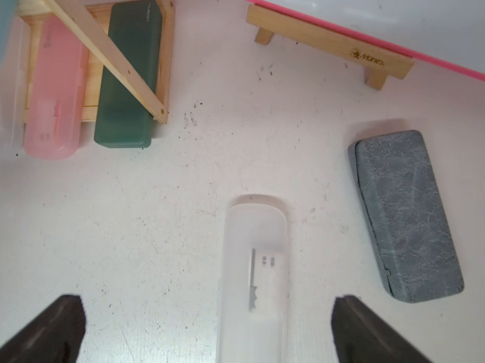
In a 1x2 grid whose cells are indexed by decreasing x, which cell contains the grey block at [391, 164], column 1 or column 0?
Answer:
Column 0.
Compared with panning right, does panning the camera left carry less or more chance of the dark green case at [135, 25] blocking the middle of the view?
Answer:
More.
